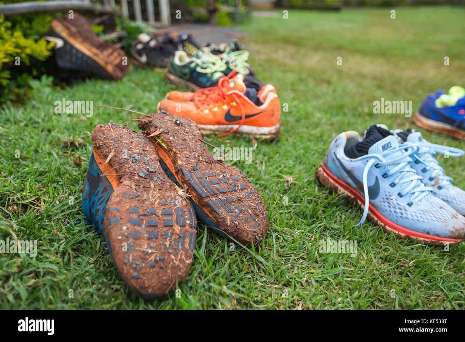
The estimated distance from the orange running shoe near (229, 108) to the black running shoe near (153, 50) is 54.9 cm.
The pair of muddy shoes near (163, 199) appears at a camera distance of 44.0 cm.
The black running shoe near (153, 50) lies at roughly 112.3 cm from the camera.
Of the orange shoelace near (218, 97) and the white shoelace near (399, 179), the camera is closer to the white shoelace.
